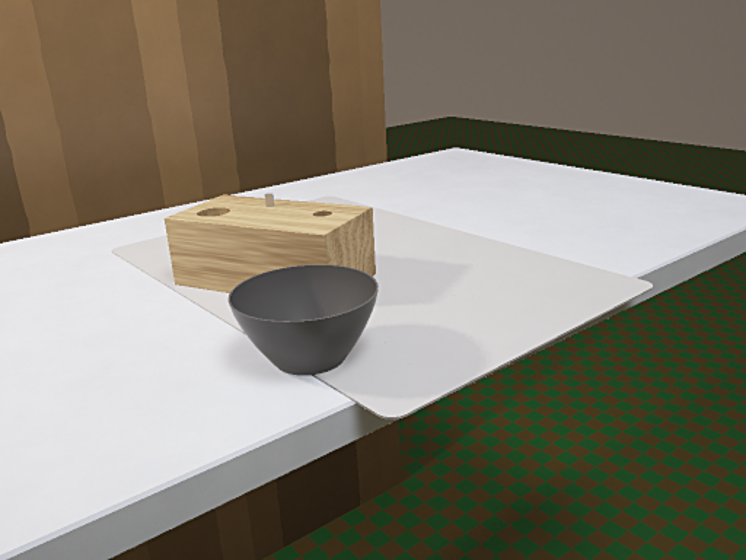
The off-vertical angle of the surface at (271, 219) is 90 deg.
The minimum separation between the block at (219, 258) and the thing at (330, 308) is 1.3 in.
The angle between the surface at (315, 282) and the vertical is 21 deg.
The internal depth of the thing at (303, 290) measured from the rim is 1.8 in.
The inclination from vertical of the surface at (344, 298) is 26 deg.
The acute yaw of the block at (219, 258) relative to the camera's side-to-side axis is 26 deg.
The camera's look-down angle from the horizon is 21 deg.
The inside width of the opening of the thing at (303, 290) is 3.6 in.
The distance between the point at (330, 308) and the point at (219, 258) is 5.2 in.
